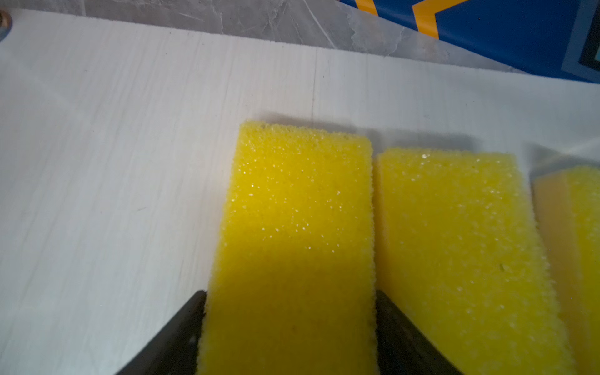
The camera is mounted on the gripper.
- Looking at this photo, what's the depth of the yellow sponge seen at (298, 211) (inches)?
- 3.4 inches
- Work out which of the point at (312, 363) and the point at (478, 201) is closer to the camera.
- The point at (312, 363)
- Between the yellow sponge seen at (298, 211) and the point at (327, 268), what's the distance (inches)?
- 0.9 inches
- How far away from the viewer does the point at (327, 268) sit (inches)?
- 3.1 inches
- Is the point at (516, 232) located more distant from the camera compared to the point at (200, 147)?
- No
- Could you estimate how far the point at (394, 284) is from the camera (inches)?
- 3.3 inches
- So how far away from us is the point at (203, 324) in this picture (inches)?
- 3.0 inches
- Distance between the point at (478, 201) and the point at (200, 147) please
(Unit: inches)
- 5.6 inches
